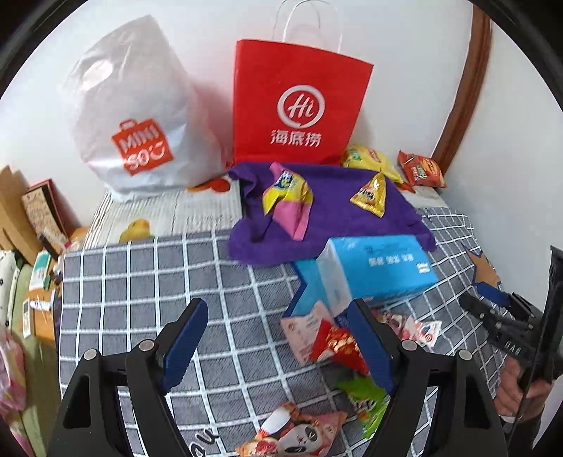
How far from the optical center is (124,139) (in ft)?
0.80

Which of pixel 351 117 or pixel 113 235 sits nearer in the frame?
pixel 113 235

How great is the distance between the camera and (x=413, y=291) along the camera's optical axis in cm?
24.4

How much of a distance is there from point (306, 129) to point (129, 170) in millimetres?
322

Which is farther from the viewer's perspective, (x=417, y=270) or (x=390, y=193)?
(x=390, y=193)

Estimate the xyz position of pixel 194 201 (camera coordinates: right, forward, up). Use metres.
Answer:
(-0.145, 0.353, 0.074)

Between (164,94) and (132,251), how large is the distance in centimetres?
22.4

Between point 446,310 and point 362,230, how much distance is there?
21.3cm

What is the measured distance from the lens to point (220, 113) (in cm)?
38.7

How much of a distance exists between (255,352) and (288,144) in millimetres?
350

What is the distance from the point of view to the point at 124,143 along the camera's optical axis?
251 mm

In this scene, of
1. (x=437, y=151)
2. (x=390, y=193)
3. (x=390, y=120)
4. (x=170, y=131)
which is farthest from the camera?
(x=437, y=151)

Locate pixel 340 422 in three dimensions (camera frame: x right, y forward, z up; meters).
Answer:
(0.062, 0.151, -0.176)

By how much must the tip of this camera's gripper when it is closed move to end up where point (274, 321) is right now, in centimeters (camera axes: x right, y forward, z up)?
(-0.3, 10.9, -5.5)

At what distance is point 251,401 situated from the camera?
0.17 meters

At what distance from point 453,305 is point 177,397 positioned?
43.1 cm

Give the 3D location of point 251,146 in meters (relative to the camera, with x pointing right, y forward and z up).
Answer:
(-0.048, 0.369, 0.181)

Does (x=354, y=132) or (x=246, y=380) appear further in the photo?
(x=354, y=132)

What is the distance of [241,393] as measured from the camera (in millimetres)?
181

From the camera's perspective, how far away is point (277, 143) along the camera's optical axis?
1.226 ft

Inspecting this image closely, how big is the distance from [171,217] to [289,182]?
19.7 cm

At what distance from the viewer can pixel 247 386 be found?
18.7 cm

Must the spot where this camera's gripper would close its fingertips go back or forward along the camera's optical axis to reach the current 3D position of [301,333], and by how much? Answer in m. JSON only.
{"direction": "forward", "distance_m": 0.082}

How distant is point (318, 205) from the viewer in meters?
0.38

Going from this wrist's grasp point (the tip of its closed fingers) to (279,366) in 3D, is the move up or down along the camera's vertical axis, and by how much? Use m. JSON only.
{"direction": "down", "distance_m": 0.097}

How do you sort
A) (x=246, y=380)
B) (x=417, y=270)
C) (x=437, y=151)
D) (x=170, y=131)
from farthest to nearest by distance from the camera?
(x=437, y=151) → (x=170, y=131) → (x=417, y=270) → (x=246, y=380)

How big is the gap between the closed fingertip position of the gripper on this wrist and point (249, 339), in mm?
120
